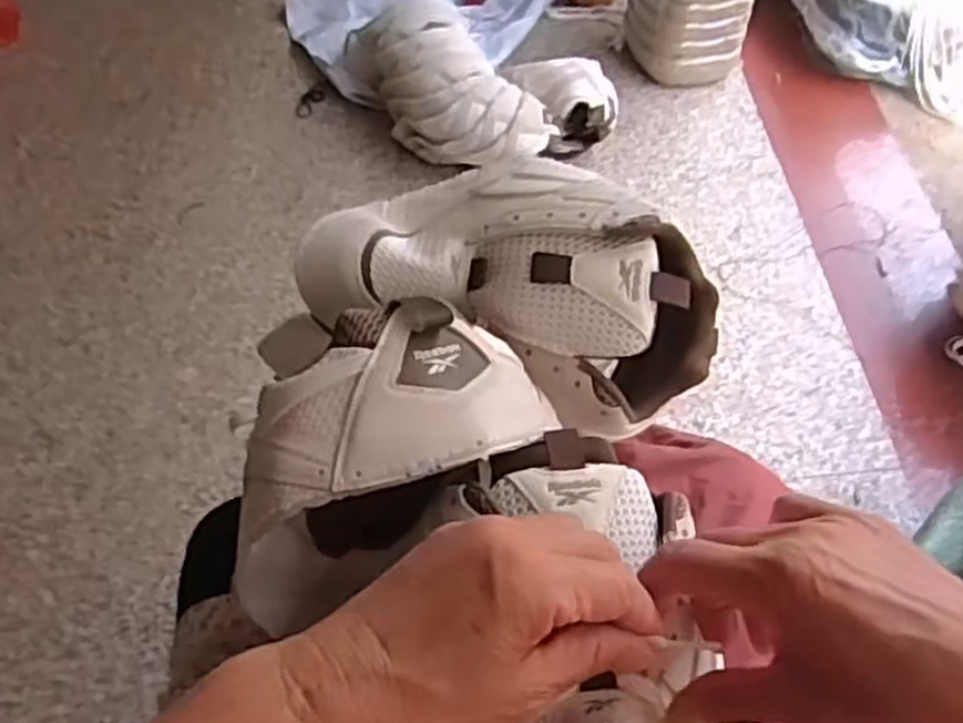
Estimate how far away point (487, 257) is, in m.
0.40
